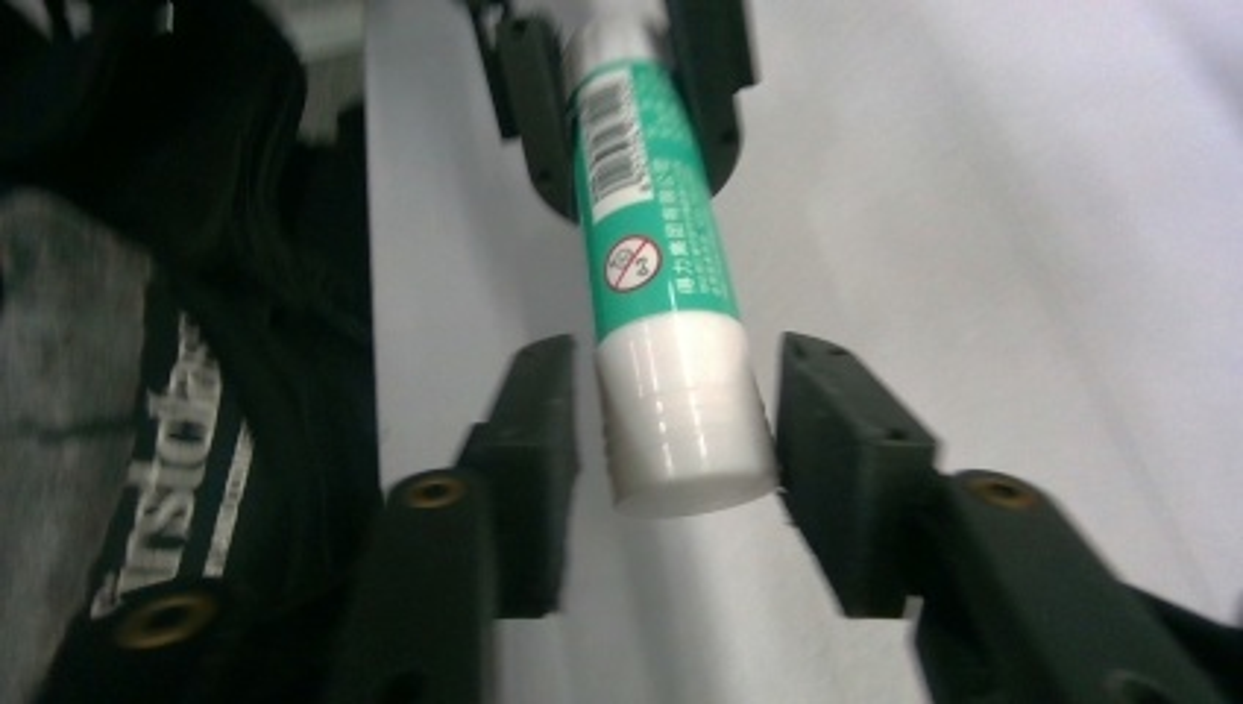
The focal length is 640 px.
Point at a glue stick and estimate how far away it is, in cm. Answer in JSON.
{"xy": [687, 441], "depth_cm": 8.1}
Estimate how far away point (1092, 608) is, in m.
0.052
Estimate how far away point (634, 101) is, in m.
0.112
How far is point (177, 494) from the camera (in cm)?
19.2
